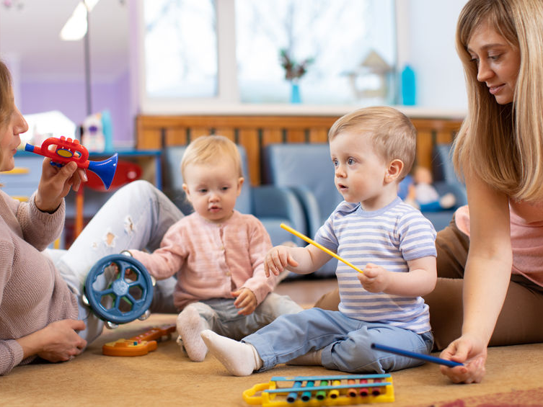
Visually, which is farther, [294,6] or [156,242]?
[294,6]

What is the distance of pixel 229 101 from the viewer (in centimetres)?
370

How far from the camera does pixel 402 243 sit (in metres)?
1.12

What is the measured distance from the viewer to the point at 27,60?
3352 millimetres

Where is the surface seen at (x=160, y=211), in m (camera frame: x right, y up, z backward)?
(-0.29, -0.02, -1.62)

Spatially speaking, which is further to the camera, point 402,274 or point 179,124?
point 179,124

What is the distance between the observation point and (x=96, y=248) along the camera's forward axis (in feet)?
4.74

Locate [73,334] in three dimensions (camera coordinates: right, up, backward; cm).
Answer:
(-41, -27, -128)

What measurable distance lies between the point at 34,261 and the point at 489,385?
0.84 meters

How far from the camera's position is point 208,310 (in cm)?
138

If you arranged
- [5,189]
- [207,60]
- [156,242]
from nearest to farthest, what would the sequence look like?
[156,242]
[5,189]
[207,60]

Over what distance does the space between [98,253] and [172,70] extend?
2.36 m

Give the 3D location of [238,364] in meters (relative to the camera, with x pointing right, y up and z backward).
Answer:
(-0.06, -0.28, -1.09)

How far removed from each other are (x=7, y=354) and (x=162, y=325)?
53 centimetres

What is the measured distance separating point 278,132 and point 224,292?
2.21 m

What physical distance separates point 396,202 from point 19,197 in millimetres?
2015

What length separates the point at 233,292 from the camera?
134 centimetres

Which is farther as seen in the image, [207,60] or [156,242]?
[207,60]

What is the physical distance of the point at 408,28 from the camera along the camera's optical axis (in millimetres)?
4174

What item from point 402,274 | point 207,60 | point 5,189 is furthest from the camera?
point 207,60

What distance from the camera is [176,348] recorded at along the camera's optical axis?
4.75 feet

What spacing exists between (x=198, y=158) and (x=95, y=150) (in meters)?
1.77

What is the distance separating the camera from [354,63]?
160 inches
